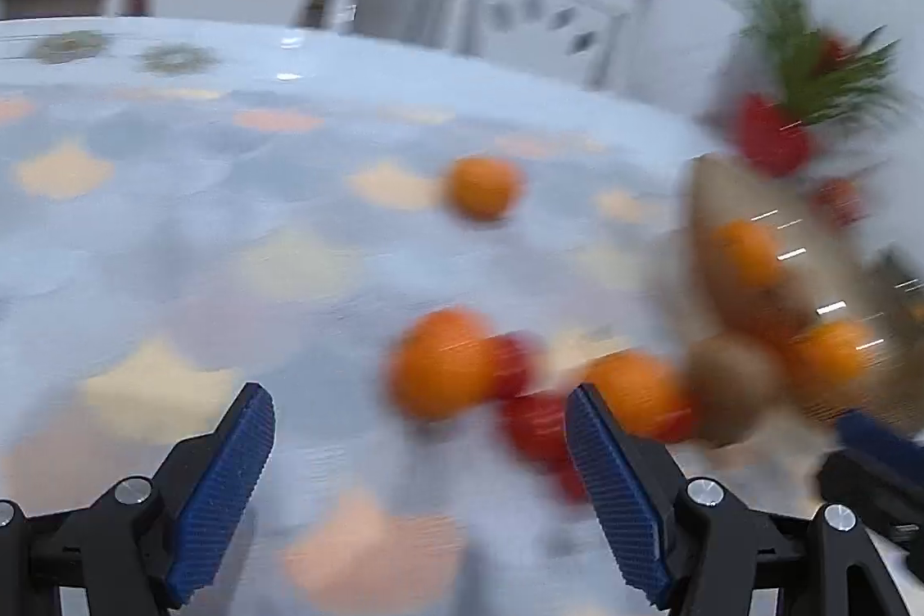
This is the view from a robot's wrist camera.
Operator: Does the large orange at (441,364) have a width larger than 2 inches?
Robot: no
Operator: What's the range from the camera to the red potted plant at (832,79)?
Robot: approximately 21.4 inches
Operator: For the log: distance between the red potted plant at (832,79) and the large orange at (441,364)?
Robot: approximately 31.4 inches
